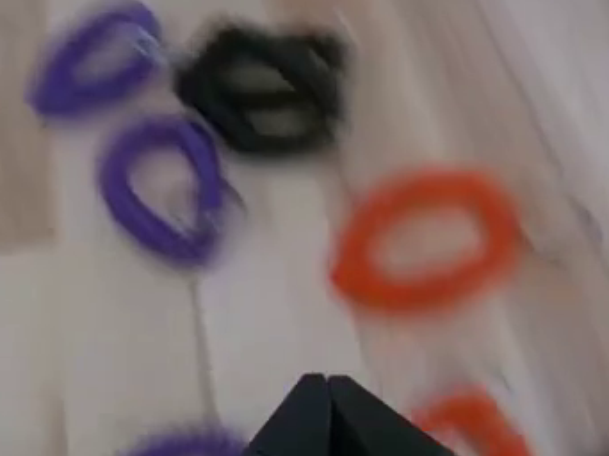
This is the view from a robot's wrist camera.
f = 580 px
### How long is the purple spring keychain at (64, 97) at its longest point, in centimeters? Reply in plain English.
The overall length of the purple spring keychain at (64, 97) works out to 5.5 centimeters.

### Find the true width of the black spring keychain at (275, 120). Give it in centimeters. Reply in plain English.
The real width of the black spring keychain at (275, 120) is roughly 5.9 centimeters.

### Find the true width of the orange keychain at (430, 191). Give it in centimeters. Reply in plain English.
The real width of the orange keychain at (430, 191) is roughly 5.7 centimeters.

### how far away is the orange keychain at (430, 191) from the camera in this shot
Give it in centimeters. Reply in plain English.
From the lens, the orange keychain at (430, 191) is about 18.2 centimeters away.

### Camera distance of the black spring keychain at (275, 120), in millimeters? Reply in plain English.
Looking through the camera, the black spring keychain at (275, 120) is about 198 millimeters away.

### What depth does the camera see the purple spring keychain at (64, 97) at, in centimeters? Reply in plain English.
The camera sees the purple spring keychain at (64, 97) at a depth of 20.5 centimeters.

